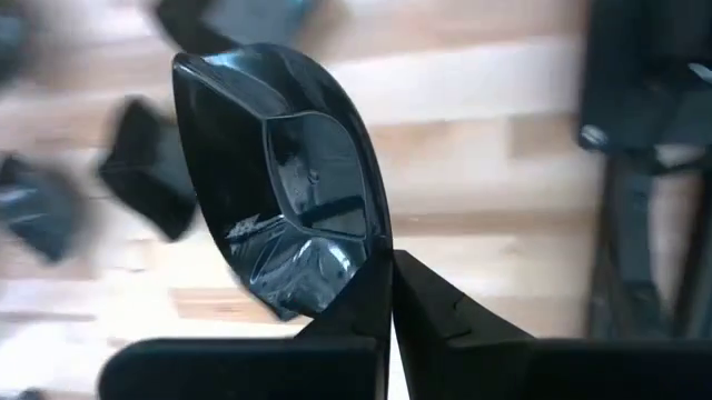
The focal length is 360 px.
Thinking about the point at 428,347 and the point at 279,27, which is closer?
the point at 428,347

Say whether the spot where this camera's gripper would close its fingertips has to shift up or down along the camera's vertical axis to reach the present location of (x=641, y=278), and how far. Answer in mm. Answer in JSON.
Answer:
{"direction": "down", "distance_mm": 30}

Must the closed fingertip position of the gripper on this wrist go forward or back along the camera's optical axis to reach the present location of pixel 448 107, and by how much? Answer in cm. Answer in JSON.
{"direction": "forward", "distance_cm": 13.1}

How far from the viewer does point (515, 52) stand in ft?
0.73

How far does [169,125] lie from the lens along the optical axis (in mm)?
284

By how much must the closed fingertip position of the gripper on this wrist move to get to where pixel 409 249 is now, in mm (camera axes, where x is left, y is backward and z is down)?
(-31, -173, 18)

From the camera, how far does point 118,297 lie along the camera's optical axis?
366 millimetres

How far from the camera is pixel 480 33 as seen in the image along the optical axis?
0.22m

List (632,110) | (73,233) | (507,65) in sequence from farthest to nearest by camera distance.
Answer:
(73,233) → (507,65) → (632,110)

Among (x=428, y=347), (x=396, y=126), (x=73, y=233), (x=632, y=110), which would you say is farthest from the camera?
(x=73, y=233)

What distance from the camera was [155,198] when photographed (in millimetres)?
286

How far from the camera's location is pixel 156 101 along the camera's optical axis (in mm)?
281

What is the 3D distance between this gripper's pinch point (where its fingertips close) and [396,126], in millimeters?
160

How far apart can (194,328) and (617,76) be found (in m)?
0.39

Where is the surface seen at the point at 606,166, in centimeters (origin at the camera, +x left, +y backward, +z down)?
(-15.7, -22.7, -2.3)

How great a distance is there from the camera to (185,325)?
0.36 meters

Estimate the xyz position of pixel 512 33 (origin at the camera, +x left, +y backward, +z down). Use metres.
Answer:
(-0.094, -0.219, -0.102)

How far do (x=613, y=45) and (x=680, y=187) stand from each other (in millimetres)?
103

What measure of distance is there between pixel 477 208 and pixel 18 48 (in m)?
0.37

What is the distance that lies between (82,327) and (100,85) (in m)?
0.27

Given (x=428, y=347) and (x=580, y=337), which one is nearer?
(x=428, y=347)

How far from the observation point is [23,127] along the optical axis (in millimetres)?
315

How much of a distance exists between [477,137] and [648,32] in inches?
3.90

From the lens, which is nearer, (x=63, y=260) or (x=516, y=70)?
(x=516, y=70)

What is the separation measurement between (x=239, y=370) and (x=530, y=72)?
0.24m

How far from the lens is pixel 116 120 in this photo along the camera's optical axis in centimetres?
29.0

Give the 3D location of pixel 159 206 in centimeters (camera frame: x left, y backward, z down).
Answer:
(15.6, -28.8, 0.3)
